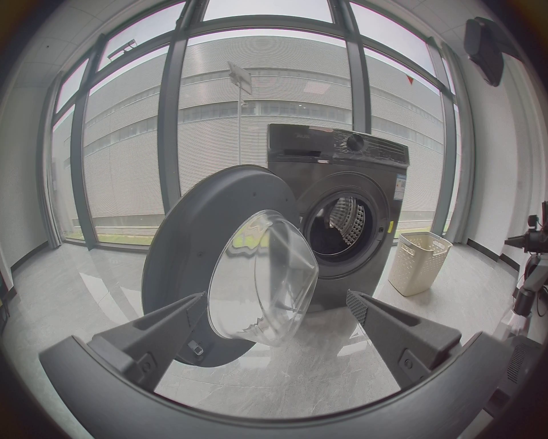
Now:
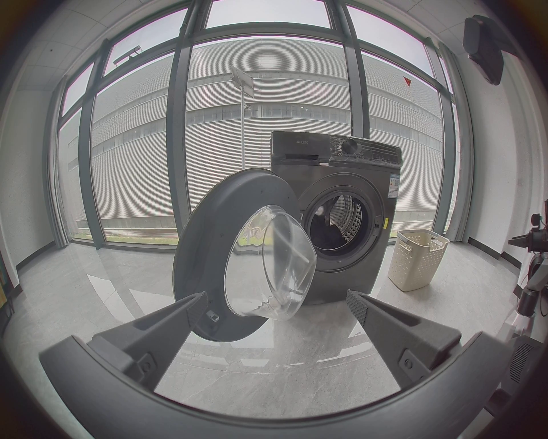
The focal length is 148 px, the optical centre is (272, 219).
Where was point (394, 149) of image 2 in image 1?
[401, 147]
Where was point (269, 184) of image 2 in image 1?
[264, 185]
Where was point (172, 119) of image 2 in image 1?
[164, 115]
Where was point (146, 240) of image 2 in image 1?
[138, 241]
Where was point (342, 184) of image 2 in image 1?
[346, 185]
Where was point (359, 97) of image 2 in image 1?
[361, 93]
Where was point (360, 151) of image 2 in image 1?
[367, 148]
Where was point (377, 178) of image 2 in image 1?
[383, 178]
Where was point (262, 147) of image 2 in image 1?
[259, 146]
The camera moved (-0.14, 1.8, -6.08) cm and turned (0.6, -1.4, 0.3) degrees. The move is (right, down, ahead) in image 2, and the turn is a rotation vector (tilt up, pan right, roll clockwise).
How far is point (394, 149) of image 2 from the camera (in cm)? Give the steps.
In image 1: (401, 147)
Lens distortion: too large to triangulate
Estimated depth ~ 48.9 cm
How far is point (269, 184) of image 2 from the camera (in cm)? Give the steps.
In image 1: (264, 185)
Lens distortion: small
Corrected for the turn = (264, 185) rotated by (-0.6, 1.4, -0.3) degrees = (267, 187)
Shift in y = 187 - 184 = 3 px, too small to triangulate
Estimated depth ~ 32.4 cm
